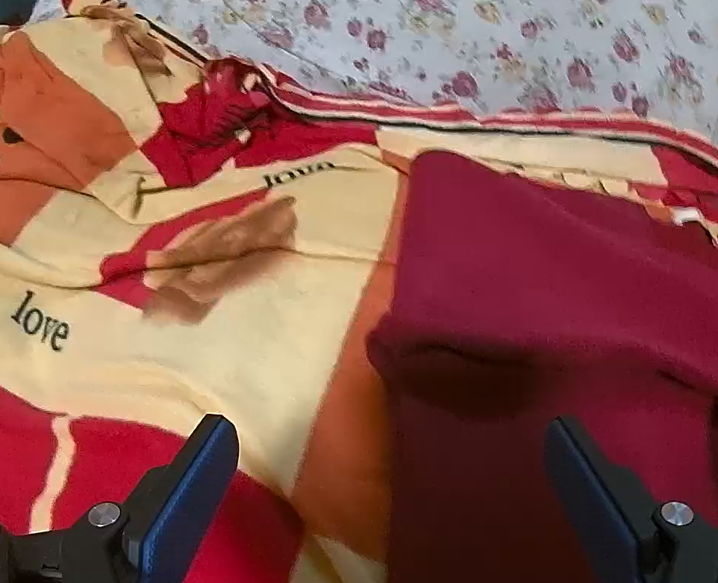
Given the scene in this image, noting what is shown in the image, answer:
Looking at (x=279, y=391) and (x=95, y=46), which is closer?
(x=279, y=391)

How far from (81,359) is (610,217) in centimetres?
34.3

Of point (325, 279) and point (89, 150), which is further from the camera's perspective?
point (89, 150)

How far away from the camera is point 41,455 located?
6.81 inches

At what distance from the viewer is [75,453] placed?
6.83 inches

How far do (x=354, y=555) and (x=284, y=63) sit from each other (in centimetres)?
42.4

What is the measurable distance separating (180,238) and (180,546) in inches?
9.84

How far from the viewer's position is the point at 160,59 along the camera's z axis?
38.0cm

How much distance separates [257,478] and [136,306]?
13.9 cm

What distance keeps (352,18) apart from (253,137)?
0.153 meters

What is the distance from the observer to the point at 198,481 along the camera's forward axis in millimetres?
89

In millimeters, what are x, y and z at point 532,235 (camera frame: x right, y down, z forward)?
(88, -29, 223)

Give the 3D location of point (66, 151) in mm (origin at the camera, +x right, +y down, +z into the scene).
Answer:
(-231, -109, 296)

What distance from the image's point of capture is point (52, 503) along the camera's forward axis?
158mm

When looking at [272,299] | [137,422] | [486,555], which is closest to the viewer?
[486,555]

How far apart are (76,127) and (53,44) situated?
139 mm

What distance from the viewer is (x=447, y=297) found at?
210mm

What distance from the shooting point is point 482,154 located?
0.375 m

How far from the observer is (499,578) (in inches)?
5.23

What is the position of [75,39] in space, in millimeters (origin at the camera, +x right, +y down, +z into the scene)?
(-292, -254, 349)

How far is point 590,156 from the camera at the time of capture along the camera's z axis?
0.363m

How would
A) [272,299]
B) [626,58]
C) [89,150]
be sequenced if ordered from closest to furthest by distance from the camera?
1. [272,299]
2. [89,150]
3. [626,58]

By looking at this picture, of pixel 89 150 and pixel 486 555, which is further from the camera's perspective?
pixel 89 150
